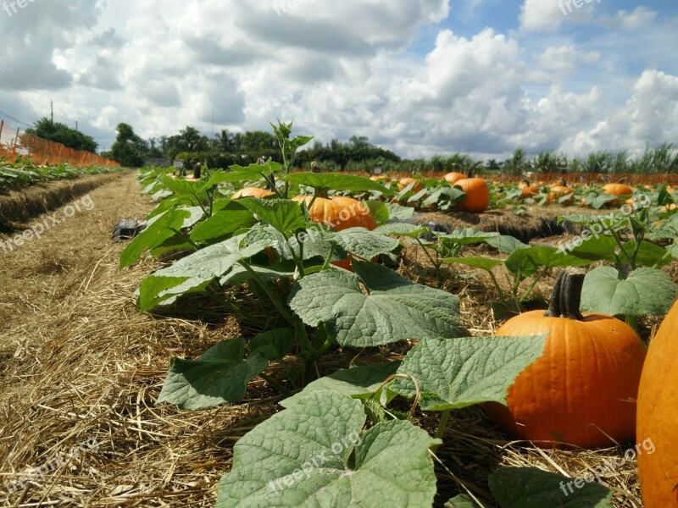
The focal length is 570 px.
How far is the pumpkin near (574,375) from me, looking through this camera? -> Approx. 866 mm
Is the plant stem near (269,293) less than 600 mm away from where the picture was taken? -> Nope
Depth reading at the pumpkin stem near (567,295)? -> Approx. 942 mm
What depth does the camera see point (342,424) at? -> Approx. 653 mm
